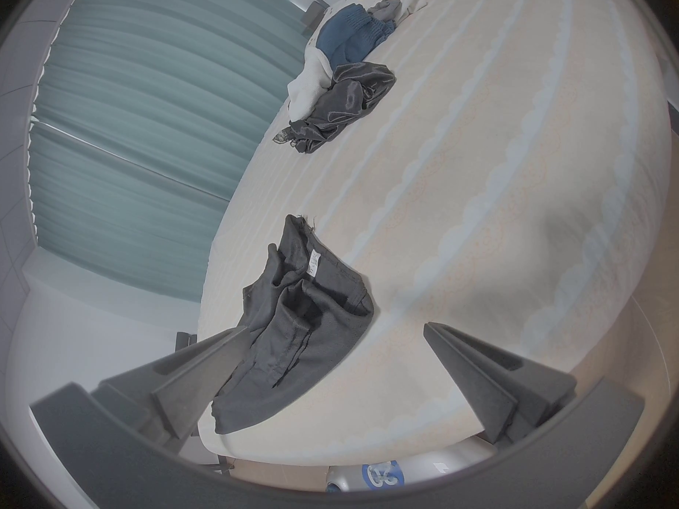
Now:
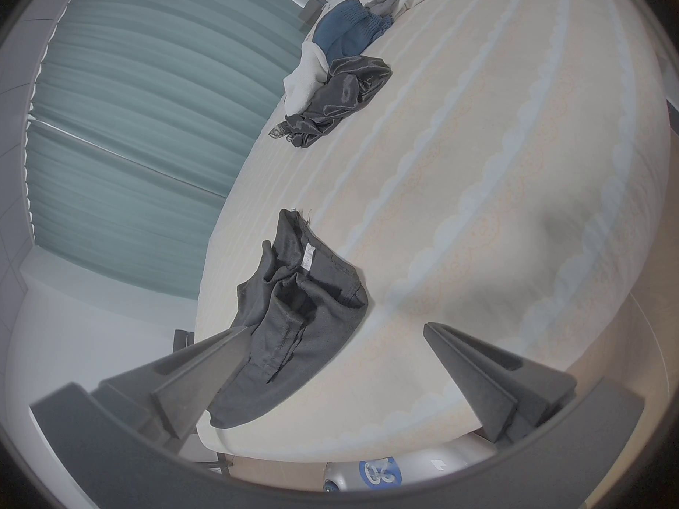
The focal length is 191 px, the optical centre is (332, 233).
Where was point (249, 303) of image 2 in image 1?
[255, 306]
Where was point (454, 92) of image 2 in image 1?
[459, 100]
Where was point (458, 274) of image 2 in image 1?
[462, 283]
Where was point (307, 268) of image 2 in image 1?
[312, 274]
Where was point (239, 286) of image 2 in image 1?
[245, 289]
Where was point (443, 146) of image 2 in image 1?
[448, 156]
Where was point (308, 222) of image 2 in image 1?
[313, 229]
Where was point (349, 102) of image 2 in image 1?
[353, 109]
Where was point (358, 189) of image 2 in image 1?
[363, 197]
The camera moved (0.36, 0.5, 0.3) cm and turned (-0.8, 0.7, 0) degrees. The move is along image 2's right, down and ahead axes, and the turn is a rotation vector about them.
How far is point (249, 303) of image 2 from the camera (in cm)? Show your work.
In image 1: (255, 306)
Lens distortion: small
Corrected for the turn = (255, 306) rotated by (0.8, -0.7, 0) degrees = (253, 303)
Disparity in x = 253 - 249 = 4 px, too small to triangulate
Estimated depth ≈ 30.8 cm
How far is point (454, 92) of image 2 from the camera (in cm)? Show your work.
In image 1: (459, 100)
Lens distortion: too large to triangulate
Estimated depth ≈ 14.0 cm
